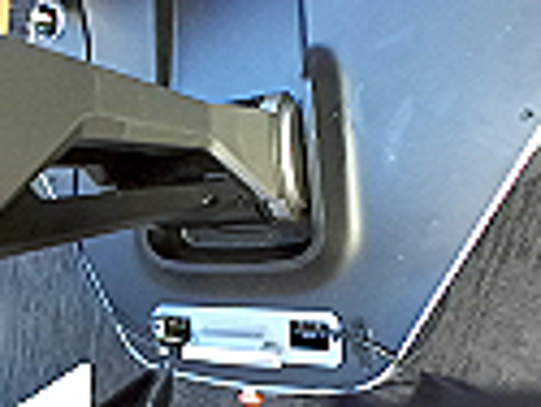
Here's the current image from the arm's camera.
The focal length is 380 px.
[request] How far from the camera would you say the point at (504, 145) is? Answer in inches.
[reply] That's 13.8 inches.
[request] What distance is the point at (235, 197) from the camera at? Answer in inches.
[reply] The depth is 12.3 inches.
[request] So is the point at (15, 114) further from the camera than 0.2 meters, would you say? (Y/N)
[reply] N
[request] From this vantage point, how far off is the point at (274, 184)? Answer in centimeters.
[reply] It's about 33.2 centimeters away.
